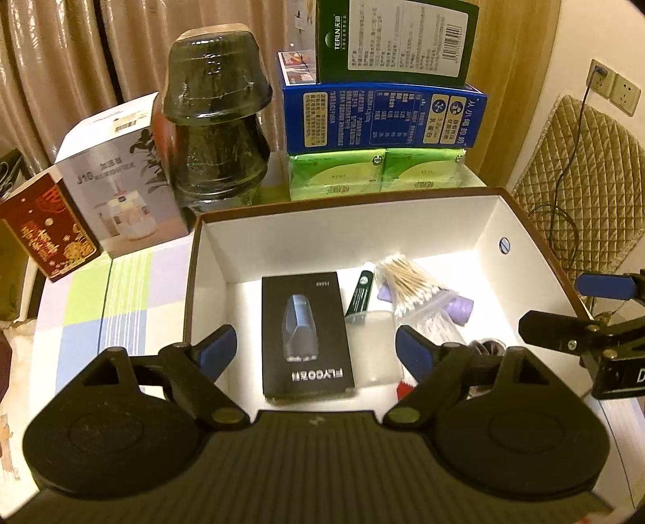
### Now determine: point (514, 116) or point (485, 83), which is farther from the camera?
point (514, 116)

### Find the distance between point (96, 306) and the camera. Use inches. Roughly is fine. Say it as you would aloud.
thirteen inches

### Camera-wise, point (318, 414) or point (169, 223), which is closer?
point (318, 414)

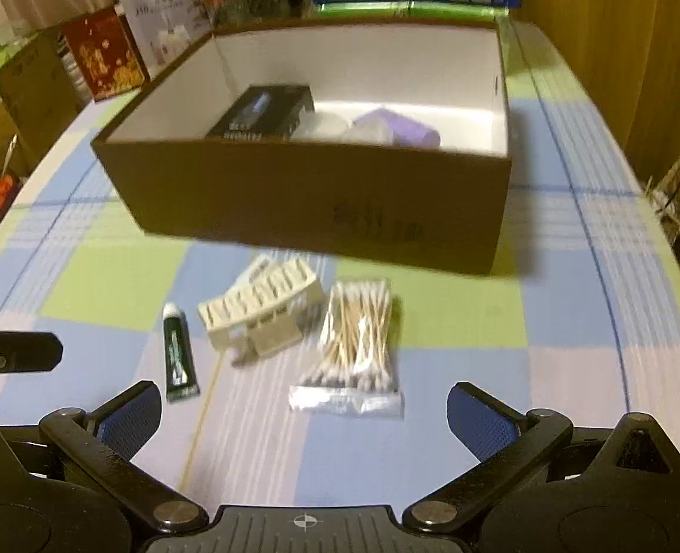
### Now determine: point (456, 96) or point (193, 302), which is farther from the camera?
point (456, 96)

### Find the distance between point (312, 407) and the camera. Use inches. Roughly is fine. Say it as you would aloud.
eleven inches

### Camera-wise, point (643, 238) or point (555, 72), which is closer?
point (643, 238)

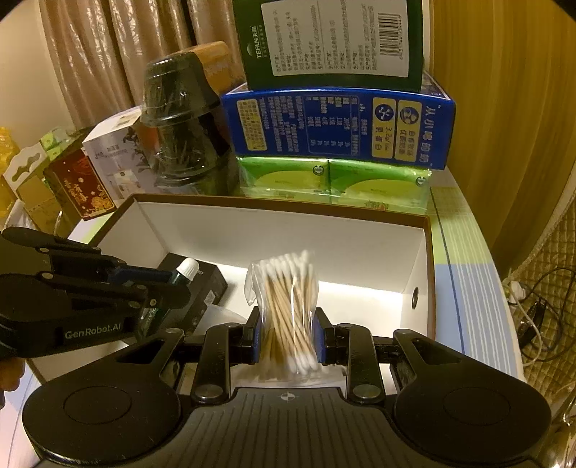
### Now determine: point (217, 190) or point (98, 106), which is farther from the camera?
point (98, 106)

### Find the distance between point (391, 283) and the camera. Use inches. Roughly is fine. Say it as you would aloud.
eleven inches

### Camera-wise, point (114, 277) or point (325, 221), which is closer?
point (114, 277)

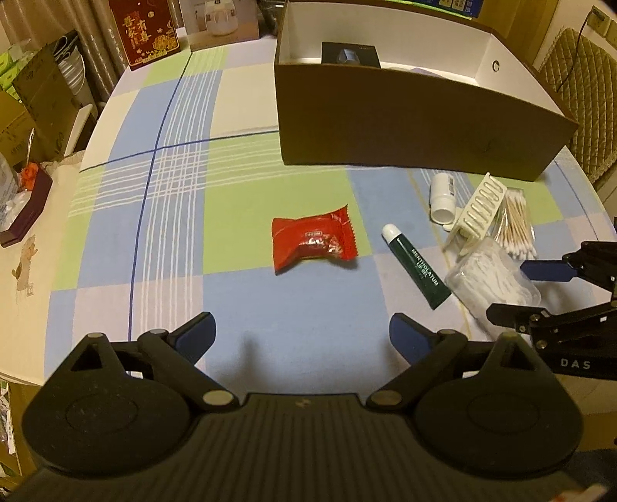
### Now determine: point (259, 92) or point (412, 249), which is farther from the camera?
point (259, 92)

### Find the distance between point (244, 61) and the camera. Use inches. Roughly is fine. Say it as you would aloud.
sixteen inches

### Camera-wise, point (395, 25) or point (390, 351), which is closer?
point (390, 351)

